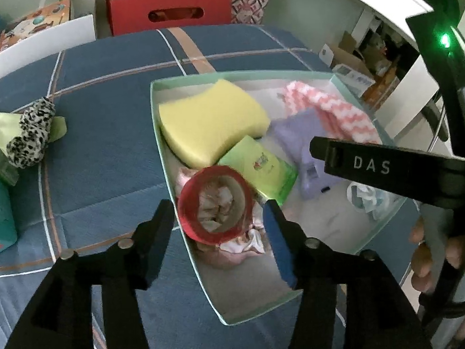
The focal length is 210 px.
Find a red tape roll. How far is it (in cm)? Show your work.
Location: (188, 198)
Edges: (206, 167), (223, 242)
Size in the image = √((223 - 206)² + (242 - 167)²) = 77 px
Physical size ≈ 5.5 cm
Distance from the camera = focal length × physical size / size in the image = 210 × 5.5 / 77 = 15.0 cm
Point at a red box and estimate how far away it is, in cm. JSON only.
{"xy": [151, 5], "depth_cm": 38.3}
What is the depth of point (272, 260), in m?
0.155
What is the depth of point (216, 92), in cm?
20.6
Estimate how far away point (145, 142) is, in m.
0.197
